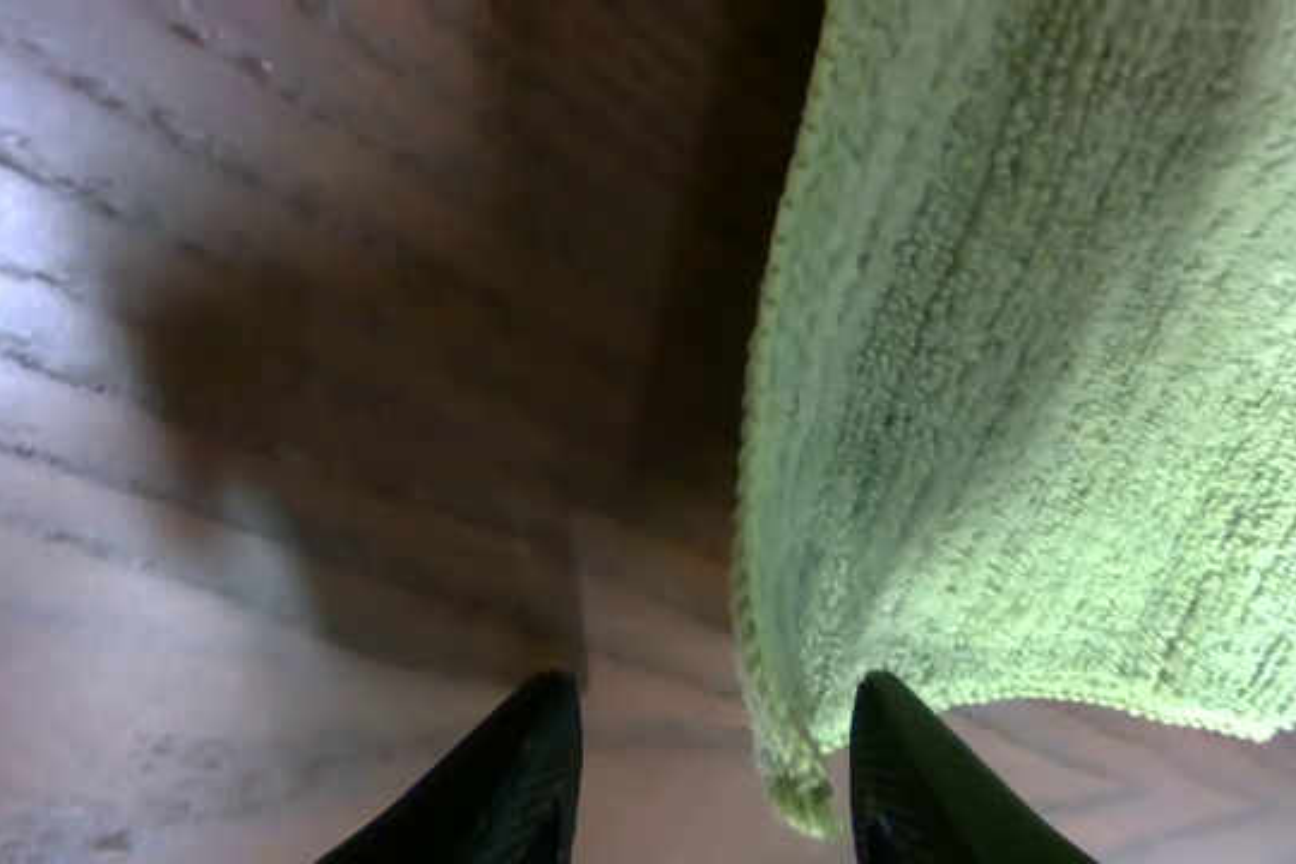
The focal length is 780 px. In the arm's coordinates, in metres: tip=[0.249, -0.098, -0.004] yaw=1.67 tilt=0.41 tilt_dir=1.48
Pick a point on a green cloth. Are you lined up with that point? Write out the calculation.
Green cloth: pixel (1105, 469)
Where the gripper would land: (663, 641)
Error right in the image: about 0.063 m
Error up in the image: about 0.018 m
Image right, in the arm's axes = (cos(yaw), sin(yaw)) = (cos(1.67), sin(1.67)) = (-0.099, 0.995)
Image up, in the arm's axes = (-sin(yaw), cos(yaw)) = (-0.995, -0.099)
Move = error right * image right + error up * image up = 0.063 * (-0.099, 0.995) + 0.018 * (-0.995, -0.099) = (-0.024, 0.061) m
Target = tip + move = (0.249, -0.098) + (-0.024, 0.061) = (0.225, -0.037) m
Length of the move = sqrt((-0.024)^2 + 0.061^2) = 0.066 m
Lined up (within 0.02 m)? 0.066 >= 0.02, so no
